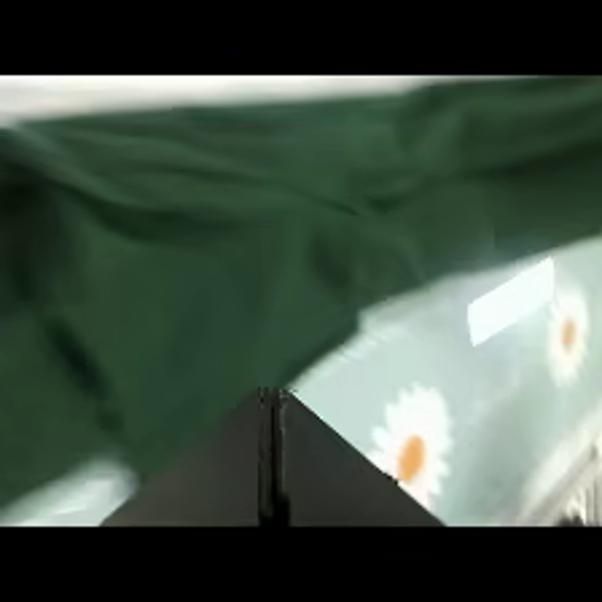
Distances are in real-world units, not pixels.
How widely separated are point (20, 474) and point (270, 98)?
227 mm

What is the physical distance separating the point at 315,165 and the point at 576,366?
465 millimetres

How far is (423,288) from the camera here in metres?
0.477

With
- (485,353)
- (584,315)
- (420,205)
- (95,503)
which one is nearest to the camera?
(95,503)

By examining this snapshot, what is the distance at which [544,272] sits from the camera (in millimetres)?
627

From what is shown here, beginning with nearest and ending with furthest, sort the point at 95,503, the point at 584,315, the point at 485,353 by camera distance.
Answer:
the point at 95,503, the point at 485,353, the point at 584,315

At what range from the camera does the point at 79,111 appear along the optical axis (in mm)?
275

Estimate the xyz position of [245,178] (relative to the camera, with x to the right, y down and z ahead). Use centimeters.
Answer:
(-1.8, -7.1, 34.4)

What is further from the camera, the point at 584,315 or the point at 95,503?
the point at 584,315

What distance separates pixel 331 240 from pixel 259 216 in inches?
2.49

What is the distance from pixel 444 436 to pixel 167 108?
343 millimetres

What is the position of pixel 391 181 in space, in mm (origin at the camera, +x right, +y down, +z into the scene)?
(75, -88, 436)

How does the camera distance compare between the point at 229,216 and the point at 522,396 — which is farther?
the point at 522,396

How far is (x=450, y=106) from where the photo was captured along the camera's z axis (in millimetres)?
479

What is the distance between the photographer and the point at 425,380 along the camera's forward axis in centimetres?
49.2

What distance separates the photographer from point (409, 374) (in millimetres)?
474

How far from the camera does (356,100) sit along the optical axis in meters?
0.403

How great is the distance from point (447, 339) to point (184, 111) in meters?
0.290

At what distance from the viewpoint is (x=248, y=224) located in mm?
347

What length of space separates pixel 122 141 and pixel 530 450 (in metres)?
0.519

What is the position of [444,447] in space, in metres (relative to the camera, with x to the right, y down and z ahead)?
(0.132, 0.110, 0.519)

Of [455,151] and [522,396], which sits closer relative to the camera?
[455,151]

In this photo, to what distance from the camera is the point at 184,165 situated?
31.6cm
